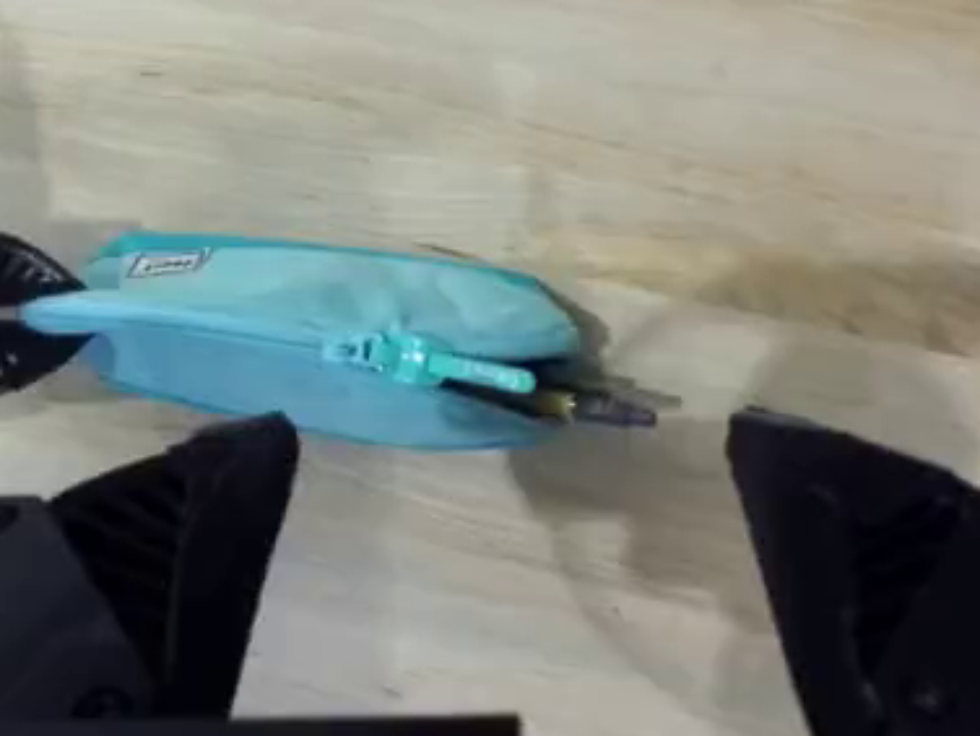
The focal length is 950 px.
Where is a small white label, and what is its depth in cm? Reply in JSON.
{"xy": [157, 263], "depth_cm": 41.7}
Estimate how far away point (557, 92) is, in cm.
43.6
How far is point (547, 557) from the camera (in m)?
0.438
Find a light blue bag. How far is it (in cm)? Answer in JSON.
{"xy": [352, 339], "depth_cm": 36.0}
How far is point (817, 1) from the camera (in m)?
0.415
